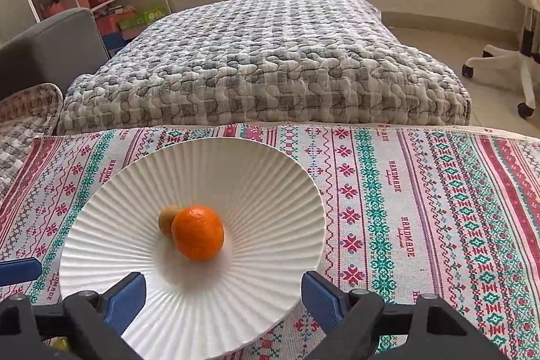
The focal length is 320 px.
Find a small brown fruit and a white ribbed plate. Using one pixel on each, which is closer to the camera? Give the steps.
Small brown fruit: pixel (167, 214), depth ≈ 26.2 cm
White ribbed plate: pixel (203, 310), depth ≈ 20.7 cm
Compare the depths: 20.7 < 26.2
Closer to the camera: white ribbed plate
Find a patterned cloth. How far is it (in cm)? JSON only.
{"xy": [298, 55], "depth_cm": 35.2}
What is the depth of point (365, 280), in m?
0.209
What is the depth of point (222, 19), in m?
0.546
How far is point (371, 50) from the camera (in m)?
0.335
